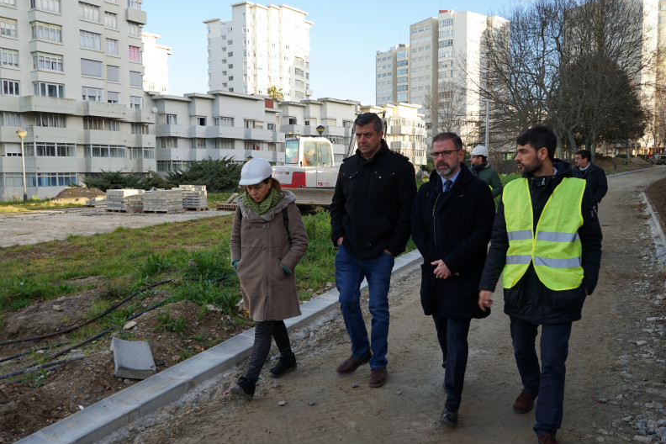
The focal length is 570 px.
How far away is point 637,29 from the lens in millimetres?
35301

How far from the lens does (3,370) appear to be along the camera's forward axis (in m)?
4.99

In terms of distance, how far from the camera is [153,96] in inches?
2443

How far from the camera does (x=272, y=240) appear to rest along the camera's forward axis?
4.51 m

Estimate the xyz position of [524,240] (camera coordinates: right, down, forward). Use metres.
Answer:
(1.16, 0.11, 3.44)

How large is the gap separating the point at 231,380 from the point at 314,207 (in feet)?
49.4

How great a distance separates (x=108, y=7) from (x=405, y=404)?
59782 mm

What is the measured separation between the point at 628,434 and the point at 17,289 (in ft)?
23.0

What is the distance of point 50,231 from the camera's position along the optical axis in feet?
52.7

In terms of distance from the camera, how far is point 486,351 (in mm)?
5362

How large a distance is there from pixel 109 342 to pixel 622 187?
30321mm

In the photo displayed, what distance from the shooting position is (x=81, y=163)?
52051 mm

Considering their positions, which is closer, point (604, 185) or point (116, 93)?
point (604, 185)

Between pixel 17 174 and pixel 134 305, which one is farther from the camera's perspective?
pixel 17 174

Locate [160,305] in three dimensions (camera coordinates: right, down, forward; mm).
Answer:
(-1891, 916, 6240)

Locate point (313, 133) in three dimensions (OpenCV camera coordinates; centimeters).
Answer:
(-275, -1238, 7940)

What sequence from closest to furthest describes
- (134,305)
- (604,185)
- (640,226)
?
(134,305) → (604,185) → (640,226)

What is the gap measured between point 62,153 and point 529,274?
53735 millimetres

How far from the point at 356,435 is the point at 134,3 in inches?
2517

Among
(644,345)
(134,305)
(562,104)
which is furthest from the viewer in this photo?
(562,104)

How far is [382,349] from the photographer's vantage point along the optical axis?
183 inches

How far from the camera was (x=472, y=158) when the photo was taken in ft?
25.4

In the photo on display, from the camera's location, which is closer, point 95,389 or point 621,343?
point 95,389
